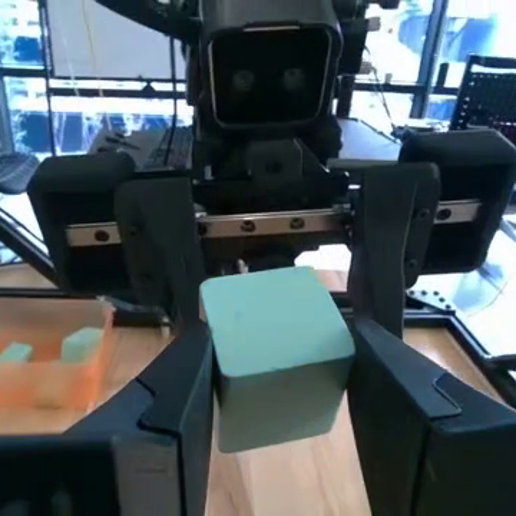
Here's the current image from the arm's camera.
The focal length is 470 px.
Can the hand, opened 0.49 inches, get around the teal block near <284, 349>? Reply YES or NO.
NO.
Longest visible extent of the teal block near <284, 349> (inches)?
1.5 inches.
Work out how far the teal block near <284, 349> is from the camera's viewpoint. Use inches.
That's 3.6 inches.
